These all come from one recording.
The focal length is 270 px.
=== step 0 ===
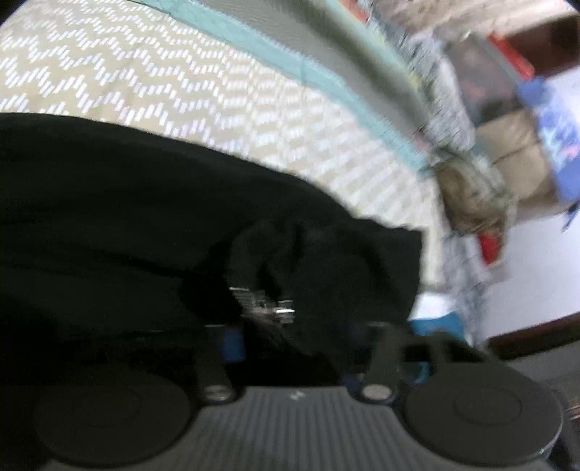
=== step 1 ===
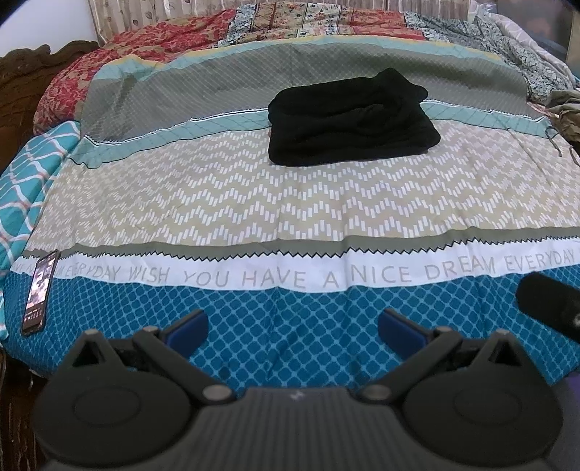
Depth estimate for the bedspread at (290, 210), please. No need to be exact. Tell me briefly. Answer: 0.32 meters, roughly.
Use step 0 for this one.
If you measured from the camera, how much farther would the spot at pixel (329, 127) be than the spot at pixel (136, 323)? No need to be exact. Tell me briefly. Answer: Roughly 0.21 meters.
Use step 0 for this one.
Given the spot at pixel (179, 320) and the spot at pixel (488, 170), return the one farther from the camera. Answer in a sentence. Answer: The spot at pixel (488, 170) is further.
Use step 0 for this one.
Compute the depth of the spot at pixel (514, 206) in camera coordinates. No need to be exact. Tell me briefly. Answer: Somewhere near 0.48 meters.
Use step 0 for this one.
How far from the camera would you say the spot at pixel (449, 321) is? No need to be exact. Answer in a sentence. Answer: I'd estimate 0.40 meters.
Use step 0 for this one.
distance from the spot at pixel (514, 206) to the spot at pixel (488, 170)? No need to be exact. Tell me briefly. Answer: approx 0.13 meters
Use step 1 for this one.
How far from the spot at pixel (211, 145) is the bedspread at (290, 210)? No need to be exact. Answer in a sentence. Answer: That's roughly 0.23 meters.
